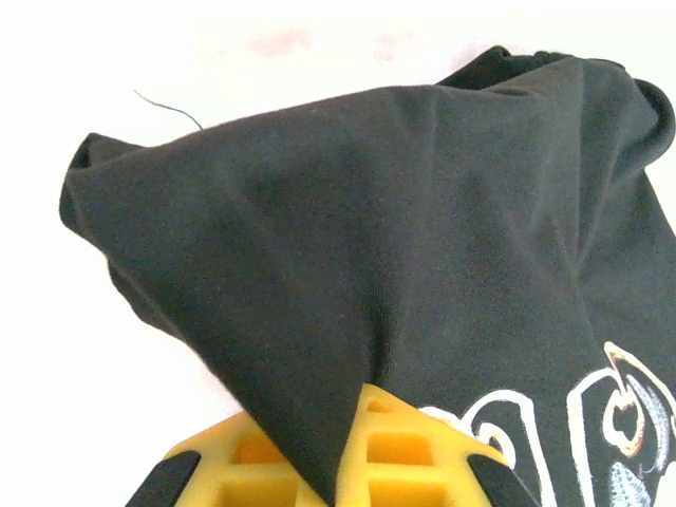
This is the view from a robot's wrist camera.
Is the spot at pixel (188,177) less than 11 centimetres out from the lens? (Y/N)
Y
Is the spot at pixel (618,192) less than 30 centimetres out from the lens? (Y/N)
Y
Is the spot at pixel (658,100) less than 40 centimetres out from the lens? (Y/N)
Y
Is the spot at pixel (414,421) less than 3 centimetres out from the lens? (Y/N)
N
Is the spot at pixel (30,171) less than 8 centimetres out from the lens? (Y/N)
N
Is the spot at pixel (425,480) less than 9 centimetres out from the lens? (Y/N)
Y
